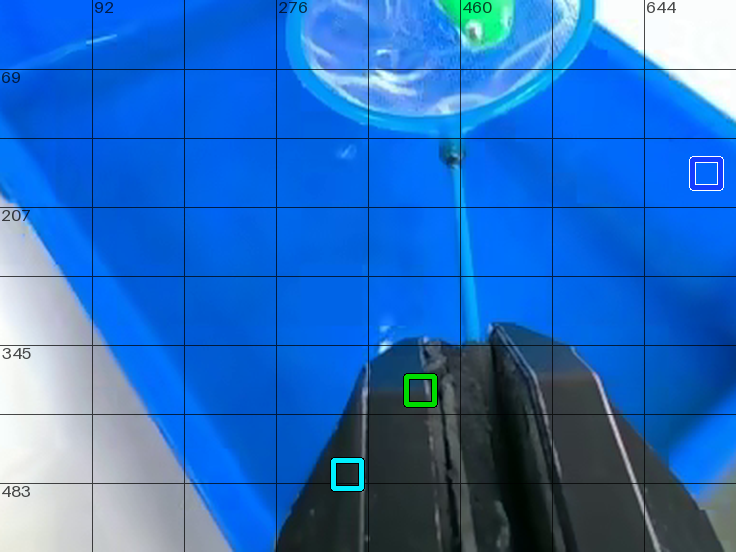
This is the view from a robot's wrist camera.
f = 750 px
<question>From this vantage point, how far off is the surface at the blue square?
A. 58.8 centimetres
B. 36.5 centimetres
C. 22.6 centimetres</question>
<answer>C.</answer>
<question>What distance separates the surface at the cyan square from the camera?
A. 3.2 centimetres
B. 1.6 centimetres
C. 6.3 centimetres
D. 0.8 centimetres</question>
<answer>C.</answer>
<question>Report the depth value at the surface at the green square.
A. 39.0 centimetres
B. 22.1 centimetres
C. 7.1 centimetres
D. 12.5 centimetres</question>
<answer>C.</answer>
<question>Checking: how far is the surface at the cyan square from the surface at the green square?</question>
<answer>1.2 centimetres</answer>
